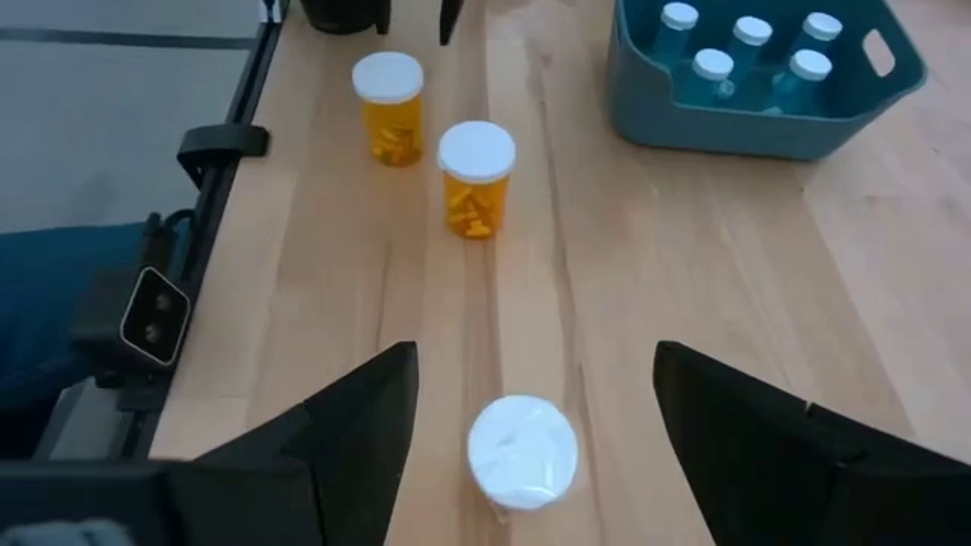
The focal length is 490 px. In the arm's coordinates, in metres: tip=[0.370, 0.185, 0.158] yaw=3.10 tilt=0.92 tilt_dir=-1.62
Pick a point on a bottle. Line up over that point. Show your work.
Bottle: at (810, 67)
Going straight down, the gripper lands at: (510, 456)
Error right in the picture ~ 0.219 m
Error up in the picture ~ 0.264 m
Picture right, in the arm's axes = (cos(yaw), sin(yaw)) = (cos(3.10), sin(3.10)) = (-0.999, 0.042)
Picture up, in the arm's axes = (-sin(yaw), cos(yaw)) = (-0.042, -0.999)
Move = error right * picture right + error up * picture up = 0.219 * (-0.999, 0.042) + 0.264 * (-0.042, -0.999) = (-0.230, -0.255) m
New position = tip + move = (0.370, 0.185) + (-0.230, -0.255) = (0.140, -0.070) m
Length of the move = sqrt((-0.230)**2 + (-0.255)**2) = 0.343 m
Already lined up (within 0.02 m)? 0.343 >= 0.02, so no
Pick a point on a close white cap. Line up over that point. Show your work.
Close white cap: at (524, 449)
Going straight down, the gripper lands at: (510, 456)
Error right in the picture ~ 0.005 m
Error up in the picture ~ 0.002 m
Picture right, in the arm's axes = (cos(yaw), sin(yaw)) = (cos(3.10), sin(3.10)) = (-0.999, 0.042)
Picture up, in the arm's axes = (-sin(yaw), cos(yaw)) = (-0.042, -0.999)
Move = error right * picture right + error up * picture up = 0.005 * (-0.999, 0.042) + 0.002 * (-0.042, -0.999) = (-0.005, -0.002) m
New position = tip + move = (0.370, 0.185) + (-0.005, -0.002) = (0.365, 0.183) m
Length of the move = sqrt((-0.005)**2 + (-0.002)**2) = 0.005 m
Already lined up (within 0.02 m)? 0.005 < 0.02, so yes
